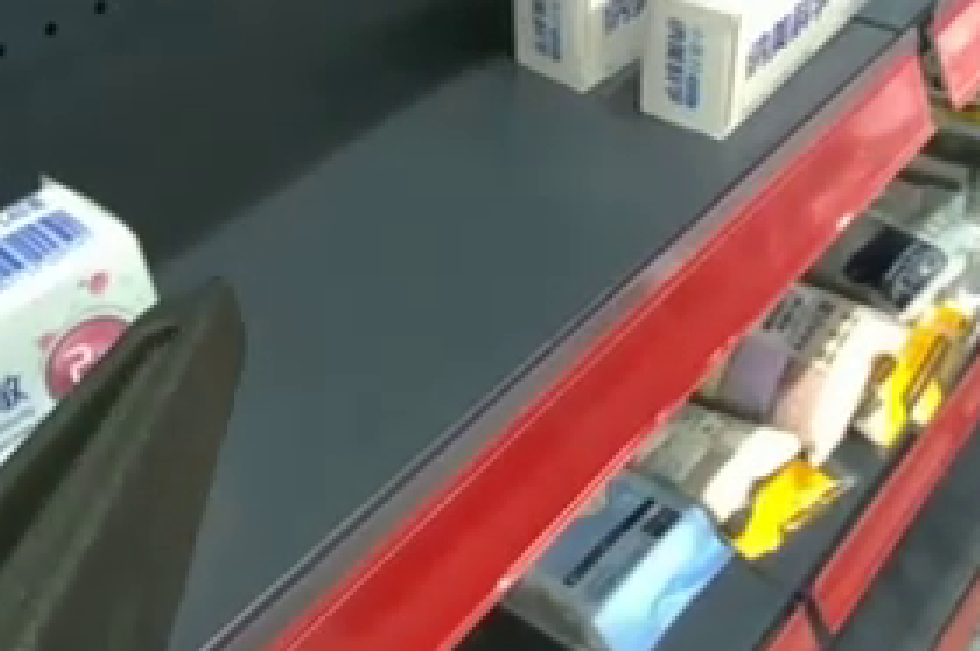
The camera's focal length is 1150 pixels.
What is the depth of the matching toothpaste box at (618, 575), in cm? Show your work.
Physical span ≈ 12.8 cm
Edge pixels: (564, 640), (686, 497)
Span in pixels = sqrt((686 - 564)^2 + (640 - 497)^2) = 188 px
Distance from the camera = focal length * physical span / span in pixels = 1150 * 12.8 / 188 = 78.3 cm
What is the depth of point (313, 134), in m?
0.445
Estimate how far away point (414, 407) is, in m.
0.328
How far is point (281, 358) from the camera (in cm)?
34.8
